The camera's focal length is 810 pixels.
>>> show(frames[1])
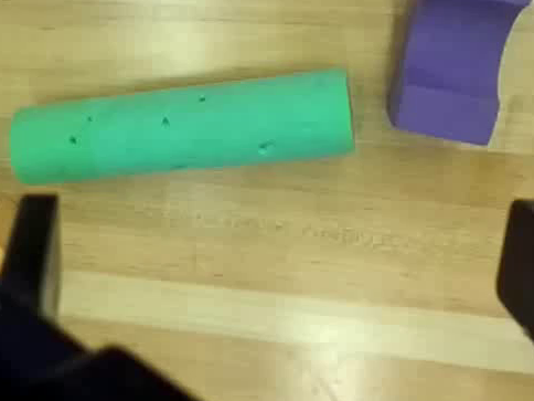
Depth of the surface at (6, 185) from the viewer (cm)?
40.3
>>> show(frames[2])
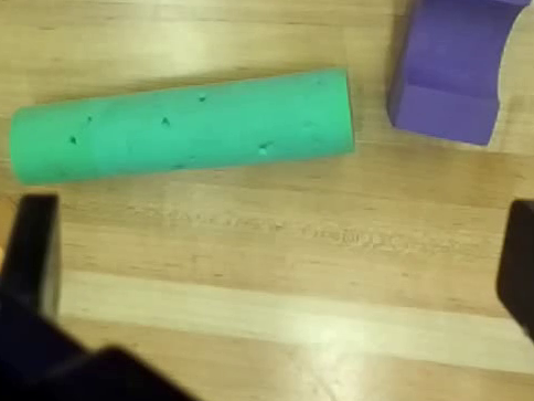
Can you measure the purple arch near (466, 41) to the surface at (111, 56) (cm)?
15.7
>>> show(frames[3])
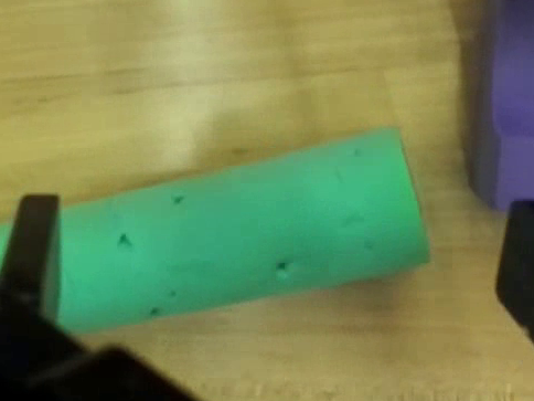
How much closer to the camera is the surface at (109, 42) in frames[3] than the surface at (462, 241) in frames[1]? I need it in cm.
14.5
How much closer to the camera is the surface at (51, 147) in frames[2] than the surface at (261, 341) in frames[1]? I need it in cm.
6.4
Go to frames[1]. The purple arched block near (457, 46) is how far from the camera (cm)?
34.3
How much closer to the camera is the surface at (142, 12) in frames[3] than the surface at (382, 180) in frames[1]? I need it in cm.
14.1
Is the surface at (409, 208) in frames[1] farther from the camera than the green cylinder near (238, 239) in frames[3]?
yes
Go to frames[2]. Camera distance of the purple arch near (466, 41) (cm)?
34.4
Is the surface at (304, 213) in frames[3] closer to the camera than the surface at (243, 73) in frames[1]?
yes
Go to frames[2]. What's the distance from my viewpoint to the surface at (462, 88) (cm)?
33.8
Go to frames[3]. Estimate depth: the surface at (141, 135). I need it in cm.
25.4
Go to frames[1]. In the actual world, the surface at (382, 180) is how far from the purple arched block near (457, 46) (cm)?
7.4
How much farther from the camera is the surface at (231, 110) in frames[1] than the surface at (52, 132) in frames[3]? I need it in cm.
9.2
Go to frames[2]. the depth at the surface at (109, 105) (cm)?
35.8
